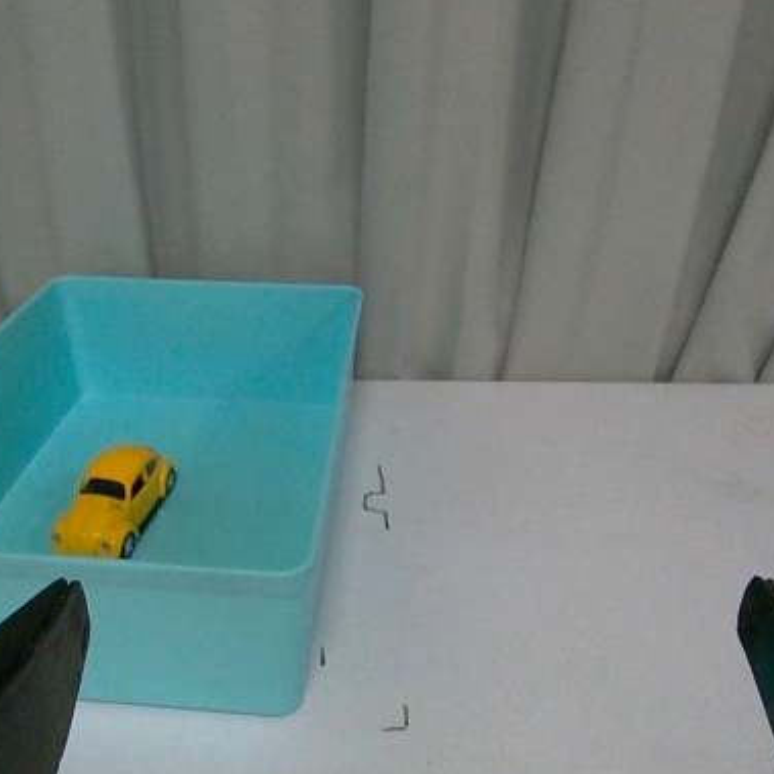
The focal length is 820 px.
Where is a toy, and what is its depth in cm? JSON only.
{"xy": [127, 482], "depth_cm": 47.4}
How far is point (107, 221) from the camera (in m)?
0.59
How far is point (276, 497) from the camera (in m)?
0.54
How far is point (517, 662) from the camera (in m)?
0.43
